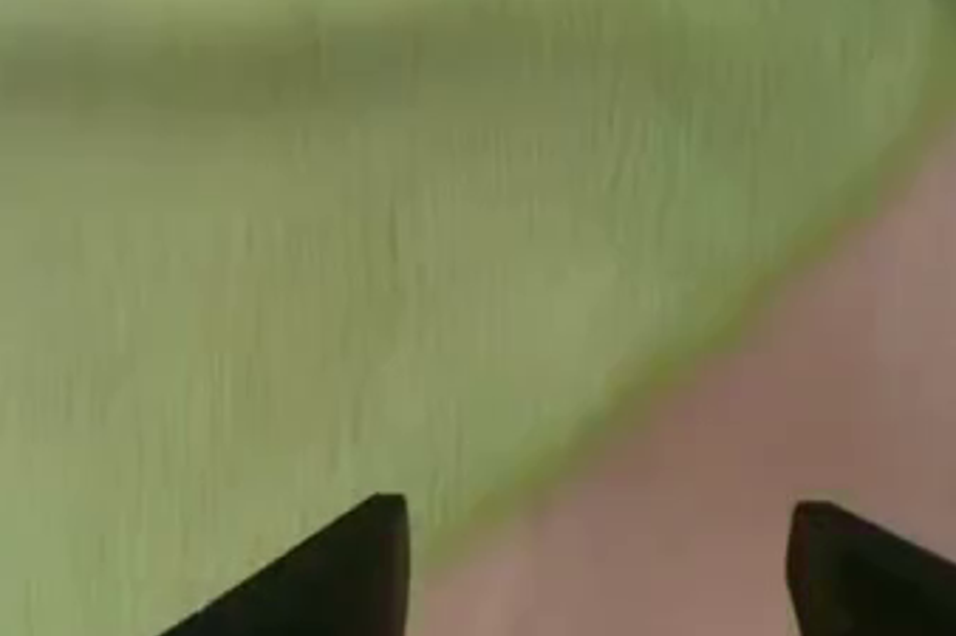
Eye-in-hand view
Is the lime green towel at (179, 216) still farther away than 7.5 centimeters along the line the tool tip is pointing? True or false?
false
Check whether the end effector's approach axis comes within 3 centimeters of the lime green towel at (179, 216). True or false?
false
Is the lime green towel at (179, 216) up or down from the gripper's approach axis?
up
